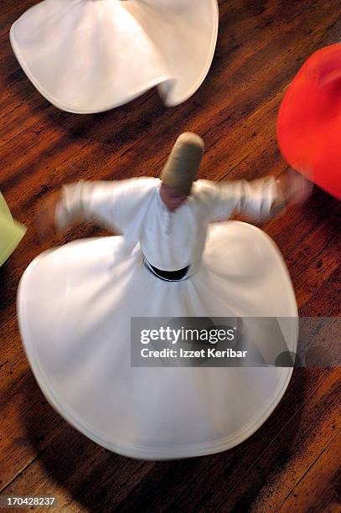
[request] How far is the white sleeve at (246, 199) located from the tall felt hat at (183, 163)? A rough figure will do.
[reply] 52 cm
[request] So how long's the tall felt hat at (183, 163)? A rough figure will do.
[reply] 29 cm
[request] how wide is the tall felt hat at (183, 163), more than 20 cm? Answer yes or no.
[reply] no
[request] Wider than 50 cm? I mean the white sleeve at (246, 199). Answer yes or no.
[reply] no
